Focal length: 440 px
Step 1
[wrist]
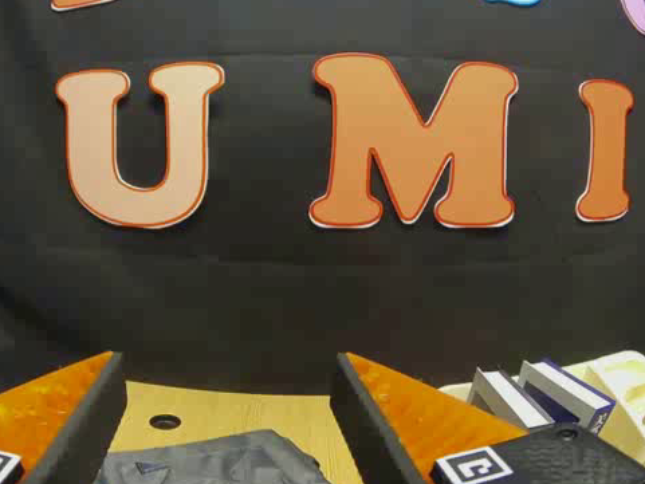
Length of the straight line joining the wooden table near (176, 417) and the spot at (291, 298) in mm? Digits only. 332
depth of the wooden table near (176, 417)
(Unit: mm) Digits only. 700
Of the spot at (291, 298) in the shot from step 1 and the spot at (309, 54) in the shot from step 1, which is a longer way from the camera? spot at (291, 298) in the shot from step 1
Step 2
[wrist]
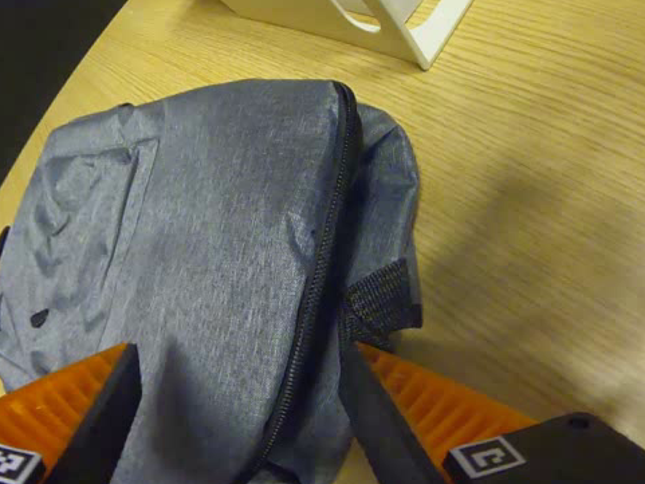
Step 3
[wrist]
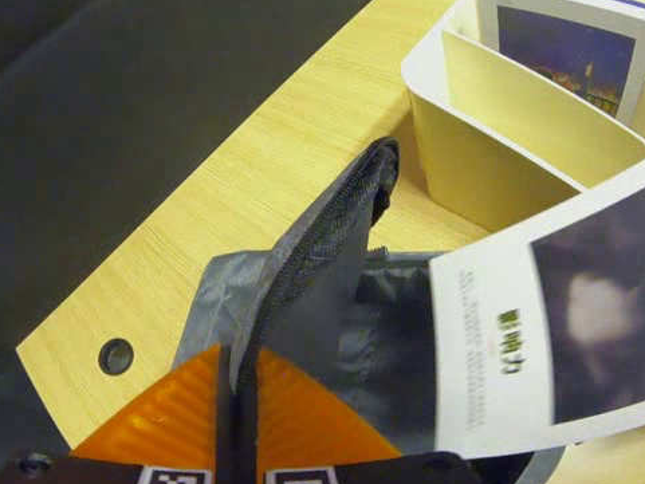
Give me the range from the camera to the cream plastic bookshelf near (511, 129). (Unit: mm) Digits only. 409
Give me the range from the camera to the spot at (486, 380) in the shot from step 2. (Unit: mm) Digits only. 169
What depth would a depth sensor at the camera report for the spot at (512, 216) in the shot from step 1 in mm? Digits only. 706
